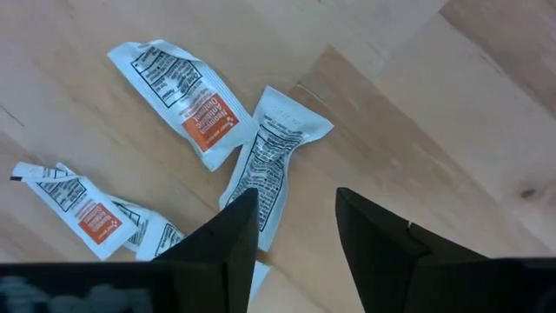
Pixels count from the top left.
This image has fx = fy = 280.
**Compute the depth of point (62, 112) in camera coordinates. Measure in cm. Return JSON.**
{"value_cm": 13.2}

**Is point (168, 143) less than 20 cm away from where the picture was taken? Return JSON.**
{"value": true}

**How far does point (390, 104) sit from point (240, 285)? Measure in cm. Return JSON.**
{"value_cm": 8.1}

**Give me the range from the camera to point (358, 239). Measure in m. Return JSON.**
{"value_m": 0.086}

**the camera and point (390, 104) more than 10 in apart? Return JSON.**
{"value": false}

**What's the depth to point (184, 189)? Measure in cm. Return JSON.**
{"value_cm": 13.4}

